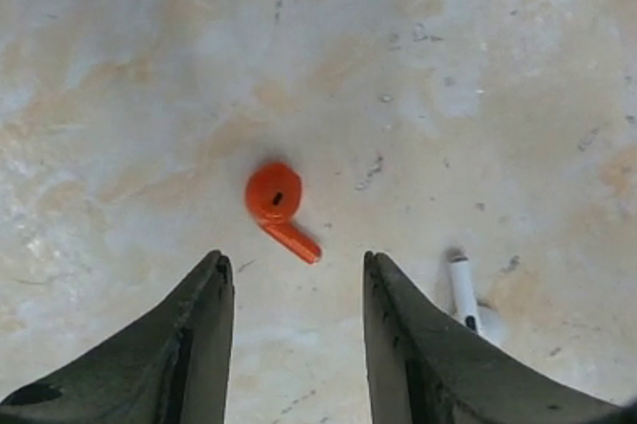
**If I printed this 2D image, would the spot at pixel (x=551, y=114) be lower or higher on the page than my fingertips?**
Higher

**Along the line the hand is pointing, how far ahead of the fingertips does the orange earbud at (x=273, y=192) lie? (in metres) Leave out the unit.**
0.033

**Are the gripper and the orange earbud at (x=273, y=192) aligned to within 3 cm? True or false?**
True

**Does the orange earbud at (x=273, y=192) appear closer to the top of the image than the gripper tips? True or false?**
True

